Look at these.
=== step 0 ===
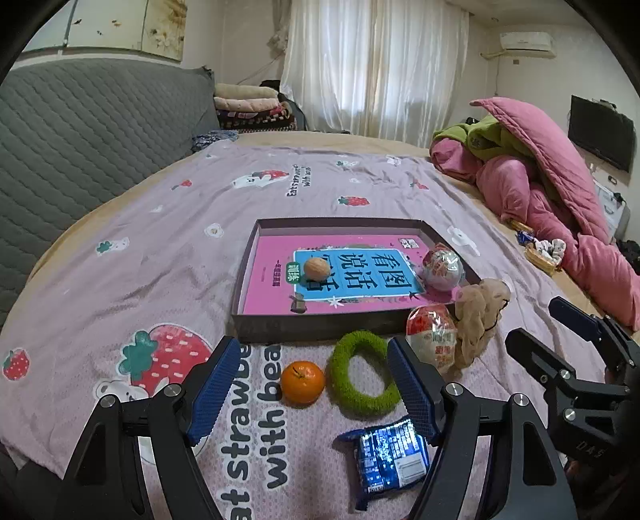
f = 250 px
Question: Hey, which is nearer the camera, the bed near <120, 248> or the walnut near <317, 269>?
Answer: walnut

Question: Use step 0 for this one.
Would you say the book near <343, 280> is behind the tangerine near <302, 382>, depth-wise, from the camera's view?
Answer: Yes

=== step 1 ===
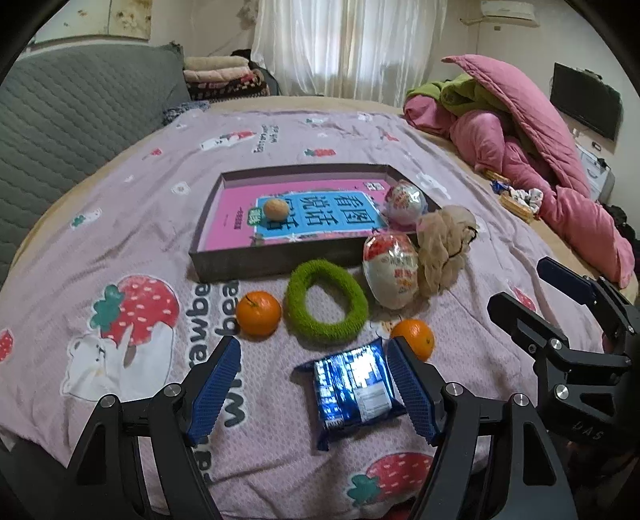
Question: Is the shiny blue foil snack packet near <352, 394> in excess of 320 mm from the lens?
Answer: No

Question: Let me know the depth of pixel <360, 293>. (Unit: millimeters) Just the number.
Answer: 211

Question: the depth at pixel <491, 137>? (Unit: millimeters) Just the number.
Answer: 485

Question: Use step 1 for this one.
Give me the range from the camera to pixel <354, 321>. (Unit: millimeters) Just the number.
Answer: 194

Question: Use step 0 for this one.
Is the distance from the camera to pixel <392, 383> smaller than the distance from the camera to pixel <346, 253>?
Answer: Yes

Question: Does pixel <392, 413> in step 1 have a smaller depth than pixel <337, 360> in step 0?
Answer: Yes

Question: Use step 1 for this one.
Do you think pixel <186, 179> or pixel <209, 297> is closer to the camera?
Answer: pixel <209, 297>

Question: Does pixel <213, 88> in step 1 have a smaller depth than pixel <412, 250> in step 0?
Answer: No

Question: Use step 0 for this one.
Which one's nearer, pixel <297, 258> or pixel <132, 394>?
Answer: pixel <132, 394>

